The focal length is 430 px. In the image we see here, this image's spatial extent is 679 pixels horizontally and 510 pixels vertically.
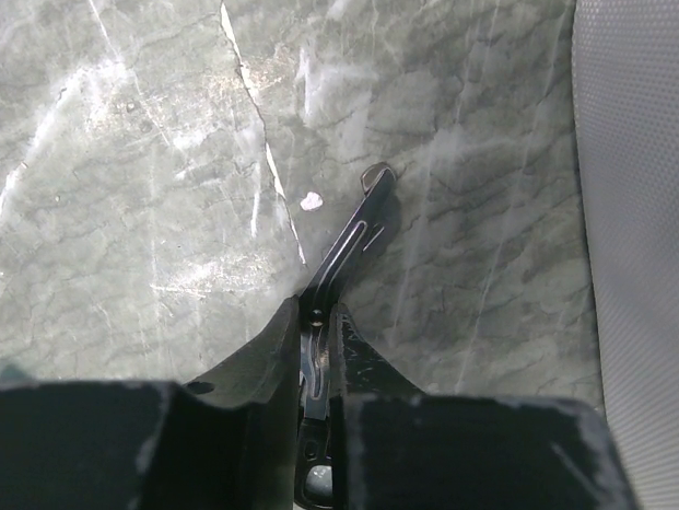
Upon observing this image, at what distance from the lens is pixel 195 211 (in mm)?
141

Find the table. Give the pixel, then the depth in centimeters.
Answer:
[152,159], 13.6 centimeters

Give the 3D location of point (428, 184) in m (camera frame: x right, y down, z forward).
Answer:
(0.028, -0.022, 0.137)

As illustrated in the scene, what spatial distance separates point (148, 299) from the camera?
6.01 inches

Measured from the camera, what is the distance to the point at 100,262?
0.148 m

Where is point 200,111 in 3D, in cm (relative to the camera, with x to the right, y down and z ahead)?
(-4.2, -4.4, 13.1)

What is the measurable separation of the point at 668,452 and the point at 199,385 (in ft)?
0.426

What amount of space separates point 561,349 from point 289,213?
0.362ft

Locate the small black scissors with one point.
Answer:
[354, 230]

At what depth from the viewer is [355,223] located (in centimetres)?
14.0

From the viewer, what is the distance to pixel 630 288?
11.8 centimetres

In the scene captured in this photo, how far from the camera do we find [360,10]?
0.395 ft

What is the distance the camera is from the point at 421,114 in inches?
5.11

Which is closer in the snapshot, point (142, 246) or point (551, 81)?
point (551, 81)

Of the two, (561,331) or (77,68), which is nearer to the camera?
(77,68)

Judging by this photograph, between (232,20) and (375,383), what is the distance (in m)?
0.107

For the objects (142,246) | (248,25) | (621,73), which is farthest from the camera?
(142,246)

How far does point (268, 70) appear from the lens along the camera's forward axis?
0.415 ft

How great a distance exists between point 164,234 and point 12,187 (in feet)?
0.170
